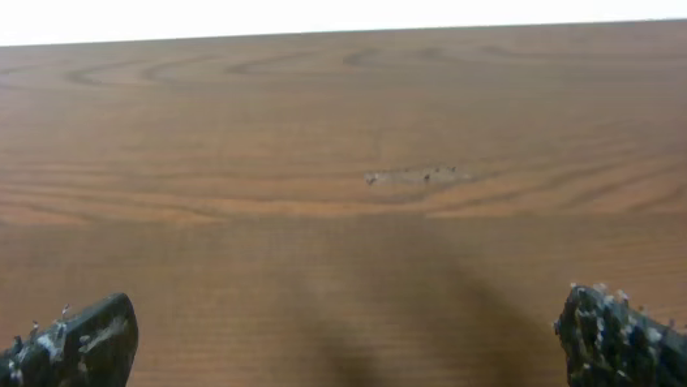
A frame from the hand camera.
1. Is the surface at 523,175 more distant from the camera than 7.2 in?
yes
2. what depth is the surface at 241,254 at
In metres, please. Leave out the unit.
0.28
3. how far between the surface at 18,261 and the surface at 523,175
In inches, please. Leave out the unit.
15
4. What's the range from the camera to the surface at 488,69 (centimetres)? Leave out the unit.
46
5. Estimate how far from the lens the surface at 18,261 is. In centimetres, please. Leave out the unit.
28
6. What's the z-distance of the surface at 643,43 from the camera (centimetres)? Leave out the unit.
50
